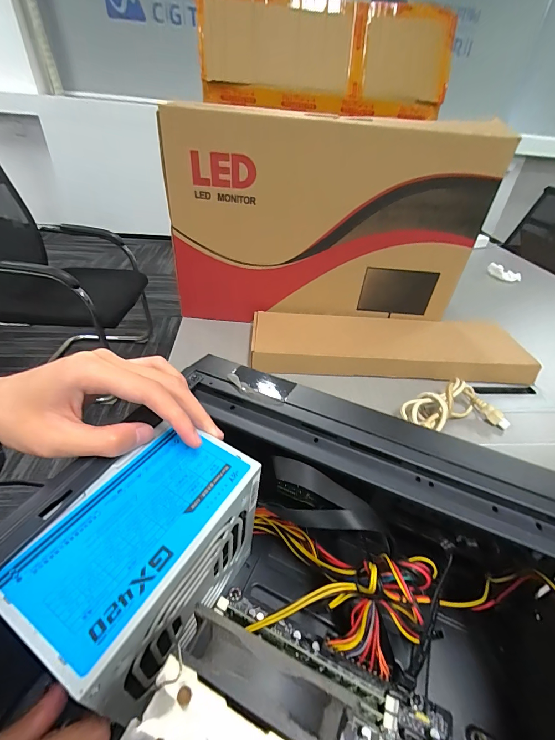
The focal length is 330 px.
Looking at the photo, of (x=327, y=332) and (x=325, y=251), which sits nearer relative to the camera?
(x=325, y=251)

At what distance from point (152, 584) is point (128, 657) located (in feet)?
0.112

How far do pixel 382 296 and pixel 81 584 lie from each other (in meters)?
0.651

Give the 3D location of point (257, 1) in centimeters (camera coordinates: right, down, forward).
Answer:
(-4.4, -79.9, 71.3)

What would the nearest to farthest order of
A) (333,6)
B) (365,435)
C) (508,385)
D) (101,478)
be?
1. (101,478)
2. (365,435)
3. (508,385)
4. (333,6)

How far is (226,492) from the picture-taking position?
0.214 m

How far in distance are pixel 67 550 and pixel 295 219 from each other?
2.040 ft

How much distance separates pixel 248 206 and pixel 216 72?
0.726 meters

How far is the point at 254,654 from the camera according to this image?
0.528ft

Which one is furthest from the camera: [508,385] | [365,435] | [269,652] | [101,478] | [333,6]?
[333,6]

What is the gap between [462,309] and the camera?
1159 mm

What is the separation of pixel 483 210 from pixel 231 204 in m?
0.439

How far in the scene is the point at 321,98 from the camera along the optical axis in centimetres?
83.0

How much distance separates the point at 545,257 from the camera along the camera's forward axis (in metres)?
1.801

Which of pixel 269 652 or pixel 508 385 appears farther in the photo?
pixel 508 385

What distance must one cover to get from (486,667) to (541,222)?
6.885 feet

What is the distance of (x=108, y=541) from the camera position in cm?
18.4

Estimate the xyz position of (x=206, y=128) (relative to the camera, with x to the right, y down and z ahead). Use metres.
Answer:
(-0.112, -0.378, 0.515)

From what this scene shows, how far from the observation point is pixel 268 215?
0.614 m

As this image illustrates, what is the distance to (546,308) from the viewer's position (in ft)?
3.340

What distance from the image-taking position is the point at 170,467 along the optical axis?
8.80 inches

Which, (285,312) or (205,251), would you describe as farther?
(285,312)

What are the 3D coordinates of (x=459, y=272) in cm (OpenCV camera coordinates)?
(35.0, -18.8, 63.3)
